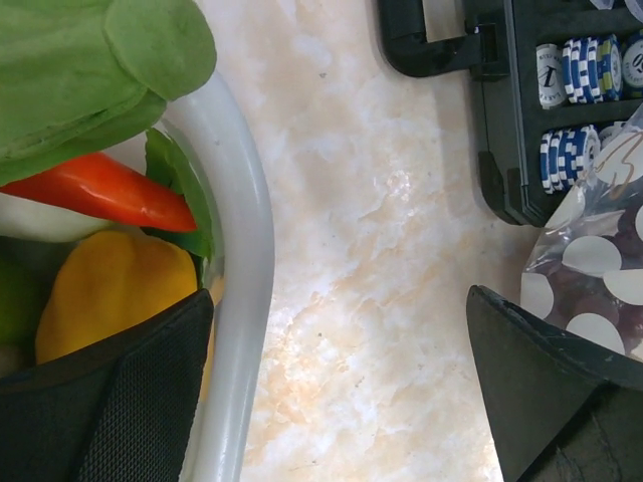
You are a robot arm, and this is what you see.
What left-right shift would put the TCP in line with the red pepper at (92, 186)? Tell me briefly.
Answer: 0.094 m left, roughly.
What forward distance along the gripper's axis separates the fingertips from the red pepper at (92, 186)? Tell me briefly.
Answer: About 0.038 m.
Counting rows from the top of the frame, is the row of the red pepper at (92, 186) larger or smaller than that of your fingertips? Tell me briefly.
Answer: The row number is smaller for the red pepper at (92, 186).
